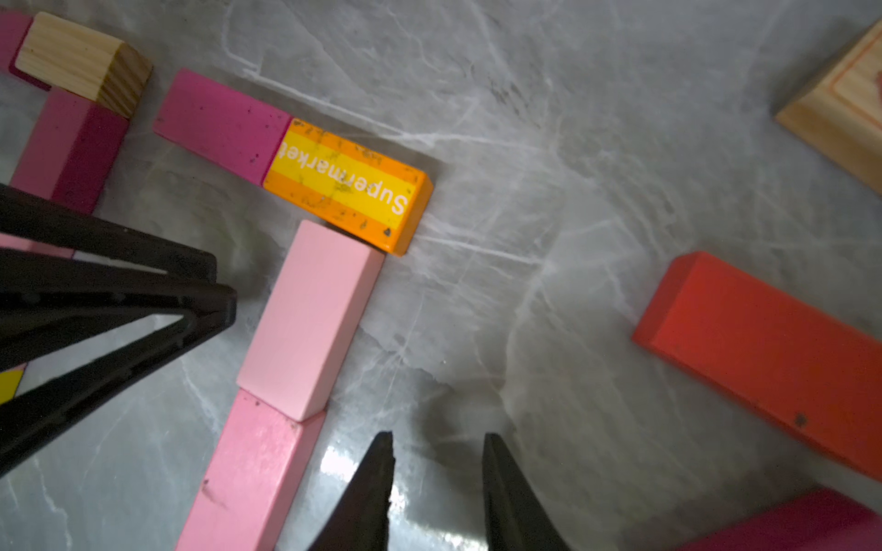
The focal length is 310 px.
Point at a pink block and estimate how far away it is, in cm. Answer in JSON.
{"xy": [254, 472], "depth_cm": 10.5}
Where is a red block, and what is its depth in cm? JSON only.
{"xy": [764, 353], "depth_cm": 8.3}
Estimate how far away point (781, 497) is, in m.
0.090
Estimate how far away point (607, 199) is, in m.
0.108
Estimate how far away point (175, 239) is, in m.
0.139
